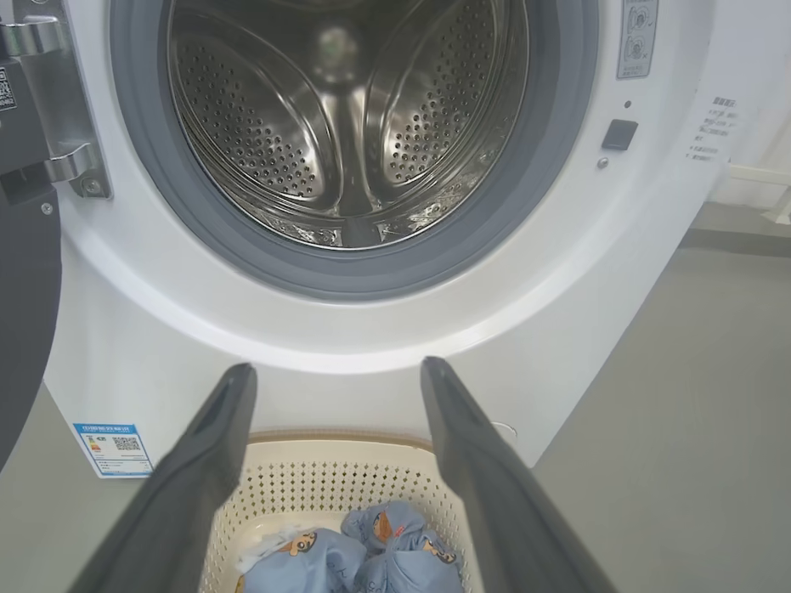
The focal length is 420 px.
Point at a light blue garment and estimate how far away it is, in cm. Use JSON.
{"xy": [299, 580], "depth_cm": 34.5}
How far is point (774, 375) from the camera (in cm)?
77.0
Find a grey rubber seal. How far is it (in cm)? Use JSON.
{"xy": [393, 270], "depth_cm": 36.1}
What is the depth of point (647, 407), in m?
0.677
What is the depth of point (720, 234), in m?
1.175
